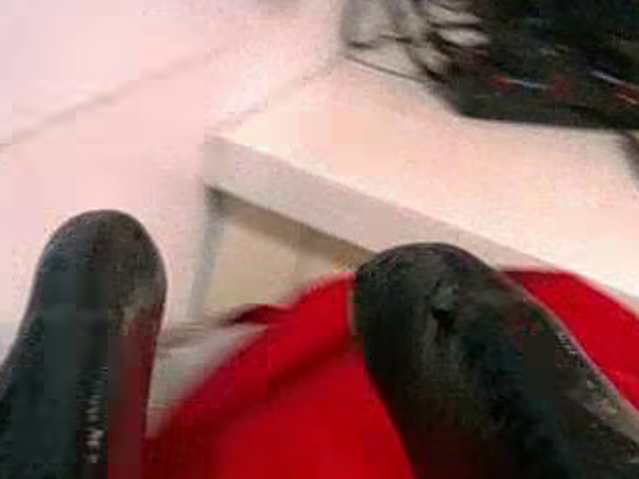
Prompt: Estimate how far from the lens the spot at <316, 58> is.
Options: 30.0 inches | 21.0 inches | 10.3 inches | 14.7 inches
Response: 21.0 inches

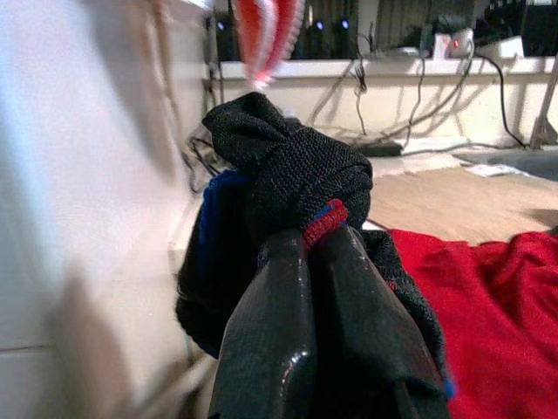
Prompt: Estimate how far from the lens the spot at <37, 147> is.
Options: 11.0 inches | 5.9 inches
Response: 5.9 inches

